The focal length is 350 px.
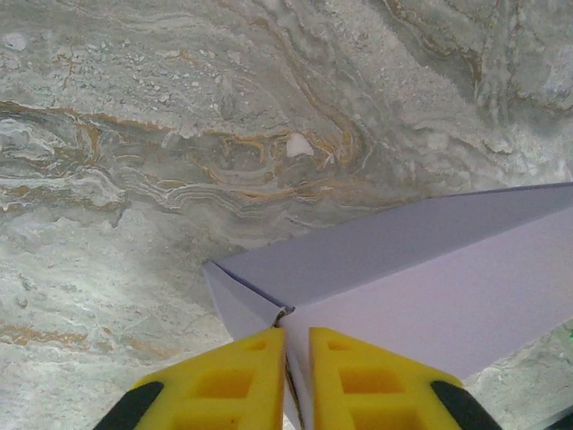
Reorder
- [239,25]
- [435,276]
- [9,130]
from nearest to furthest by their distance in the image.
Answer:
[435,276]
[9,130]
[239,25]

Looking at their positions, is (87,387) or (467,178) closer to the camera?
(87,387)

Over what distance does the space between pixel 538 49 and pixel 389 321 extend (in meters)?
0.391

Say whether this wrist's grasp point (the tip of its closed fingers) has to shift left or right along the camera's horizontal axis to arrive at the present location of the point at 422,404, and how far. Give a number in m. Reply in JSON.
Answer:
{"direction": "right", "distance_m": 0.020}

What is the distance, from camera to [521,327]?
13.8cm

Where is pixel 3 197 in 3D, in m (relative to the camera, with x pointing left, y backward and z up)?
(0.160, -0.193, 0.010)

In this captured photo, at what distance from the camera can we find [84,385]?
20.5 cm

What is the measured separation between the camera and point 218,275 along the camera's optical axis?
0.186 m

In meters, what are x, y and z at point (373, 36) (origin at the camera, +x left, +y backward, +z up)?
(-0.068, -0.285, 0.146)

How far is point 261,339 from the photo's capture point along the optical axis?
0.082m

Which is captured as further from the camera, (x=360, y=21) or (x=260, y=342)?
(x=360, y=21)

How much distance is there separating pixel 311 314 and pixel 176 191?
0.499 feet

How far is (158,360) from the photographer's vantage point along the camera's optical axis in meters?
0.221

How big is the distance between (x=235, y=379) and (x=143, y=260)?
0.169 metres

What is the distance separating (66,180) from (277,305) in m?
0.164

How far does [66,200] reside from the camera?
20.4cm

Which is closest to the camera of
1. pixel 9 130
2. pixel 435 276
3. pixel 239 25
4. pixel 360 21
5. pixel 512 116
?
pixel 435 276

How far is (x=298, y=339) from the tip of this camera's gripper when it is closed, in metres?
0.009

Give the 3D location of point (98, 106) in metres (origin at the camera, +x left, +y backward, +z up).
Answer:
(0.116, -0.211, 0.066)

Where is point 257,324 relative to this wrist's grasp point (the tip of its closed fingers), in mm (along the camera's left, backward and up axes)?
(13, -25, -2)

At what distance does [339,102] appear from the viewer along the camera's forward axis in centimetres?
27.2

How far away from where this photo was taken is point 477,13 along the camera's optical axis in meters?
0.329

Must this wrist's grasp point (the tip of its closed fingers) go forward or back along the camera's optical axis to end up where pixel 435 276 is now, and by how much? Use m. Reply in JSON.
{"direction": "forward", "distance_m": 0.031}

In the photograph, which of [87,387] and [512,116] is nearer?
[87,387]

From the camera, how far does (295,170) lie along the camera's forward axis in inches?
10.14

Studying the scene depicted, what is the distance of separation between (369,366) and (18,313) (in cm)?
21.1

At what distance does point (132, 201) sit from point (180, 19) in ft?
0.406
